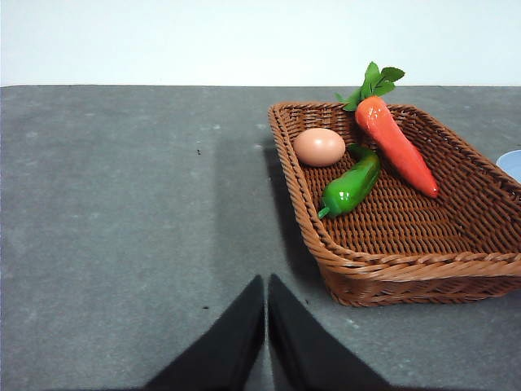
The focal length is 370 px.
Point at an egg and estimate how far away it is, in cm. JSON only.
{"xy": [319, 147], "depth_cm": 40.5}
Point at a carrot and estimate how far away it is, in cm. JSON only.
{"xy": [394, 143], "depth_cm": 40.2}
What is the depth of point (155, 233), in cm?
32.8
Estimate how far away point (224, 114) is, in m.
0.584
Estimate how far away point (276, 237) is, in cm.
33.3
